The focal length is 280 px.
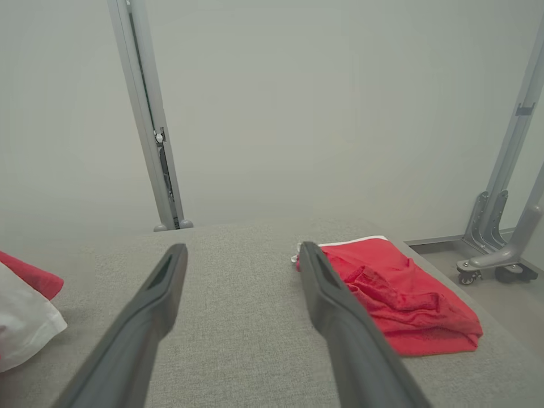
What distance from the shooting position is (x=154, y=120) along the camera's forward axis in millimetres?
673

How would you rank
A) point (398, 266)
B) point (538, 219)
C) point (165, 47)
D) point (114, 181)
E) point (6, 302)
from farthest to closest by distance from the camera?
point (538, 219) → point (114, 181) → point (165, 47) → point (398, 266) → point (6, 302)

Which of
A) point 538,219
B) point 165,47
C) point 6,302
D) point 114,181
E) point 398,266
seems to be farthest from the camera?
point 538,219

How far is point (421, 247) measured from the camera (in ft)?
3.332

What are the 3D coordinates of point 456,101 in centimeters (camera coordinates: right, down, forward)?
(48.7, -27.2, 81.2)

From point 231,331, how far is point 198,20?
2.093 ft

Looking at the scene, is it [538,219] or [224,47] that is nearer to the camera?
[224,47]

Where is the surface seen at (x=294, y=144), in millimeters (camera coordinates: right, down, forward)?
(56, -157, 770)

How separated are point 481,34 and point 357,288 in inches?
32.62

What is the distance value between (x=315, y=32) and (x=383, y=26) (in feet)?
0.537

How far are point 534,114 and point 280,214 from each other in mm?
762

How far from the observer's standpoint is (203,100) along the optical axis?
0.679 metres

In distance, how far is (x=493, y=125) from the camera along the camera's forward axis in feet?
2.836

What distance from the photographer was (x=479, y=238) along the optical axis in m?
1.008

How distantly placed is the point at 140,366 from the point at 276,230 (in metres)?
0.419

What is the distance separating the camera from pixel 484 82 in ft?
2.645

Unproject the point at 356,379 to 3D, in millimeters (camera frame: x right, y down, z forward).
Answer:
(19, 39, 61)

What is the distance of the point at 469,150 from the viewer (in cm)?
88.4

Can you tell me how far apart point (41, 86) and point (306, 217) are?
644 millimetres

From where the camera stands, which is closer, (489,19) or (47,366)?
(47,366)

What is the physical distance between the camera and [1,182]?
2.059ft

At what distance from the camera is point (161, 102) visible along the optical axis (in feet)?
2.168

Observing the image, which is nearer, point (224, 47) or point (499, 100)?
point (224, 47)
